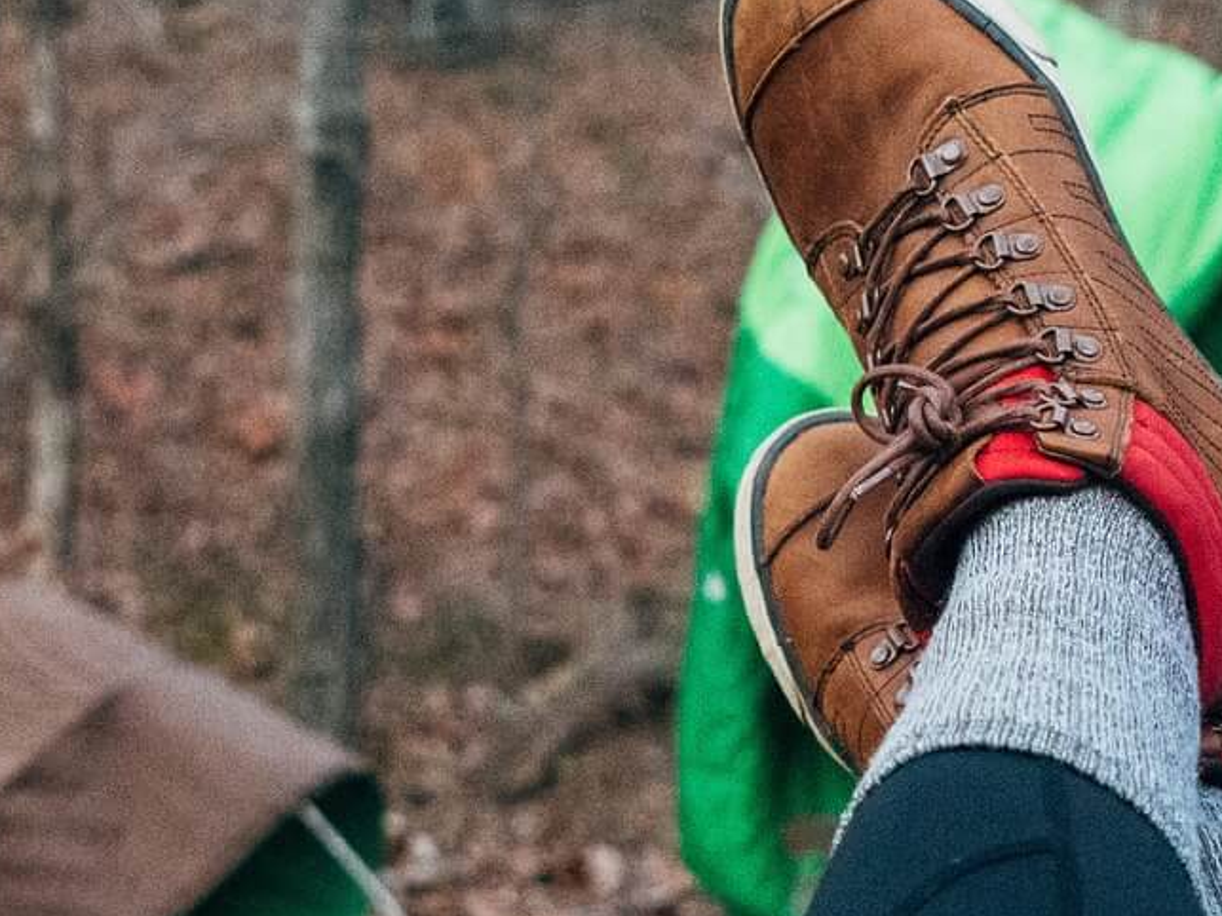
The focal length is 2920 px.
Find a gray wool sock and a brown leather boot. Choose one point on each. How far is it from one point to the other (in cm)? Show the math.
Gray wool sock: at (1067, 658), depth ≈ 76.3 cm
Brown leather boot: at (1004, 293), depth ≈ 92.0 cm
Difference in the image plane ≈ 12.5 cm
Depth difference = 92.0 − 76.3 = 15.7 cm
Distance = √(difference in the image plane² + depth difference²) = √(12.5² + 15.7²) = 20.1 cm
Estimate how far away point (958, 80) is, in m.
0.96
